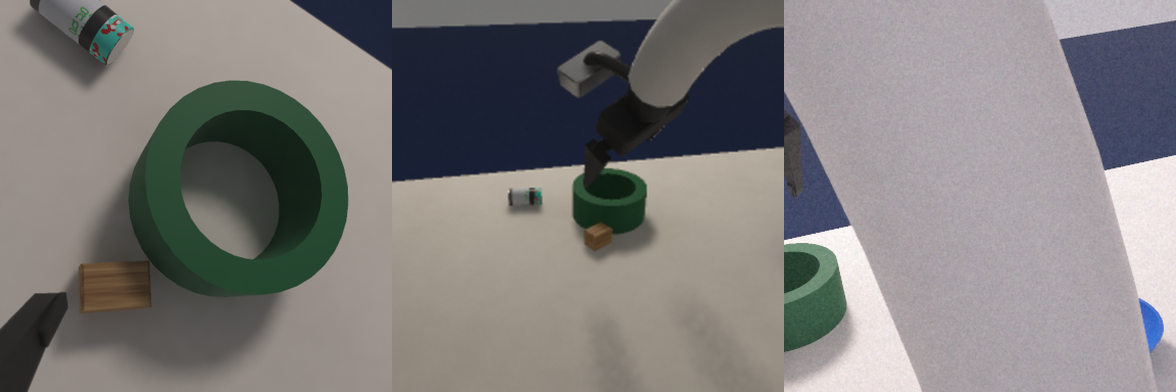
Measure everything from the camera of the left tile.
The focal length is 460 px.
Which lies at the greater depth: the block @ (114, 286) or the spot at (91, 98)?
My answer is the spot at (91, 98).
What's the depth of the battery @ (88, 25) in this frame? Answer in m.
About 0.243 m.
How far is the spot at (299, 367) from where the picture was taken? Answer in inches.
That's 10.2 in.
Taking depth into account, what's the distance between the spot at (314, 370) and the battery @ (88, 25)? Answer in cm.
The distance is about 22.9 cm.
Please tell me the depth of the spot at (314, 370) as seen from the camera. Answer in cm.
26.1 cm or so.
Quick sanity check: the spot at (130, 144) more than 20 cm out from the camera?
yes
